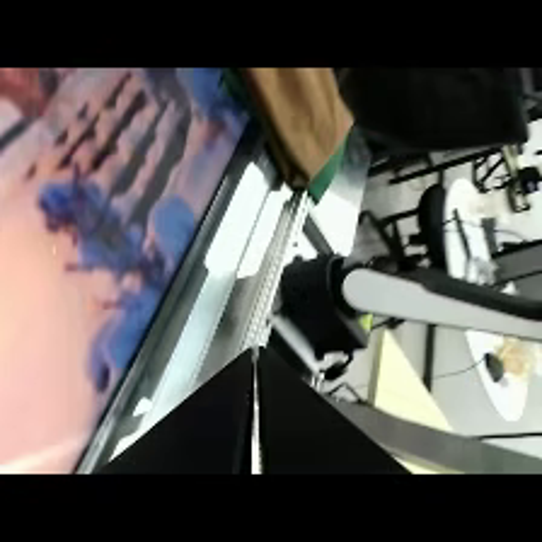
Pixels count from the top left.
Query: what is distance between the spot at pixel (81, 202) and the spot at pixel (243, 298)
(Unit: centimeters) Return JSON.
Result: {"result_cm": 25.3}
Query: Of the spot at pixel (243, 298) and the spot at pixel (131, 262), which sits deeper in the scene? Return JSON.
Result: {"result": "spot at pixel (243, 298)"}
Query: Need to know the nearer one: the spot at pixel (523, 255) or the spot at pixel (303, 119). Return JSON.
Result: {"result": "spot at pixel (303, 119)"}
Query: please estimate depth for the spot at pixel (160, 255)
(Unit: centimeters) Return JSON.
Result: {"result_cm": 60.9}
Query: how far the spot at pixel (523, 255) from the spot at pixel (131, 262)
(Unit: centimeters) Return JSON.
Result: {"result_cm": 131.5}
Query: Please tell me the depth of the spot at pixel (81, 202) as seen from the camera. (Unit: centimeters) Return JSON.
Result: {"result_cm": 53.1}
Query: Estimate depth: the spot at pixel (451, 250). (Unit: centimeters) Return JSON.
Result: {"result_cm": 163.0}
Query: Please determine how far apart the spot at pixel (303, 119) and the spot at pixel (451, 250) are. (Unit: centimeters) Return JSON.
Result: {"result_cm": 92.5}
